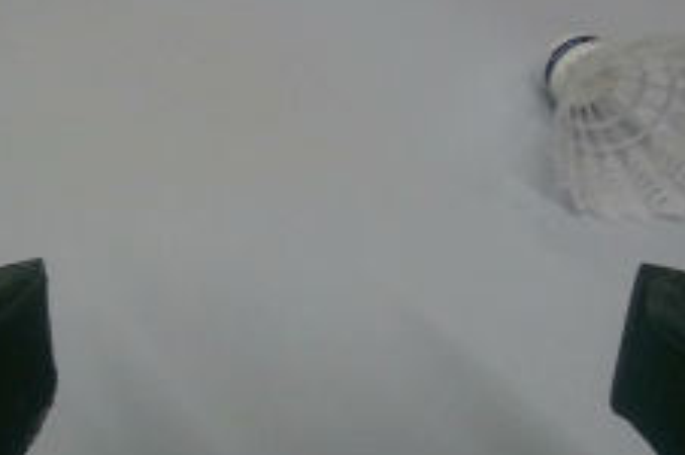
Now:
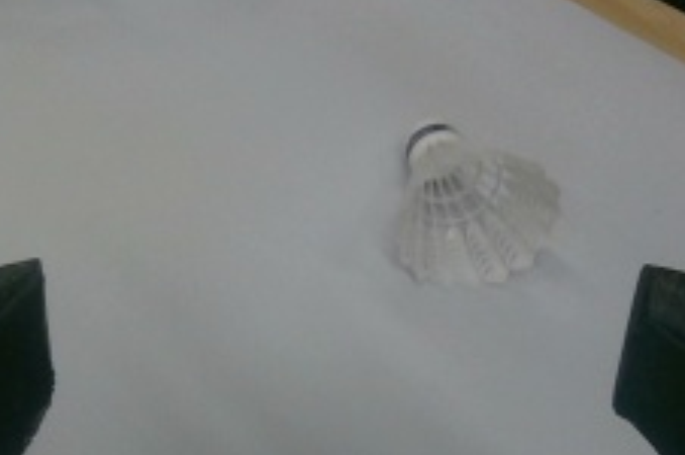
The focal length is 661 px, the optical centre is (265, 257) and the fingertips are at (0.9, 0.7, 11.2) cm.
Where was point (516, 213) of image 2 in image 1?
out of view
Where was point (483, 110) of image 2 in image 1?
[635, 22]
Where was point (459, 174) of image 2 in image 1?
[613, 94]
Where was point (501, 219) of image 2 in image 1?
[675, 142]
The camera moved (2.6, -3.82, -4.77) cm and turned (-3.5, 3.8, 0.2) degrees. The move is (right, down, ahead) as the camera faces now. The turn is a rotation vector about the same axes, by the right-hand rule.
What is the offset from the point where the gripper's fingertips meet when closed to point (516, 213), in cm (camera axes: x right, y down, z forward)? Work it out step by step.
Same point in image 1: out of view, so can't triangulate
Estimated depth ~ 27.3 cm
Right of the camera = (x - centre x) * depth / focal length = (516 - 265) * 27.3 / 661 = 10.4 cm
Down from the camera = (y - centre y) * depth / focal length = (213 - 257) * 27.3 / 661 = -1.8 cm
Offset = (right, down, depth) - fingertips = (10.4, -1.8, 27.3) - (0.9, 0.7, 11.2) = (9.5, -2.5, 16.1) cm
Between the fingers? no
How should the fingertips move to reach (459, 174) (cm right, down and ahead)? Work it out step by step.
Same point in image 1: (613, 94)
Lens distortion: small
Without the rotation = (613, 94) rotated by (3.5, -3.8, -0.2) degrees = (563, 55)
Shift in y = 55 - 174 = -119 px
Pixels from centre = 55 - 257 = -202 px
Depth = (focal length * move down - pixels from centre * move ahead) / shift = (661 * (-3.82) - (-202) * (-4.77)) / (-119) = (-2525.02 - 963.54) / (-119) = -3488.56 / (-119) = 29.3 cm
Right of the camera = (x - centre x) * depth / focal length = (459 - 265) * 29.3 / 661 = 8.6 cm
Down from the camera = (y - centre y) * depth / focal length = (174 - 257) * 29.3 / 661 = -3.7 cm
Offset = (right, down, depth) - fingertips = (8.6, -3.7, 29.3) - (0.9, 0.7, 11.2) = (7.7, -4.4, 18.1) cm
Between the fingers? no
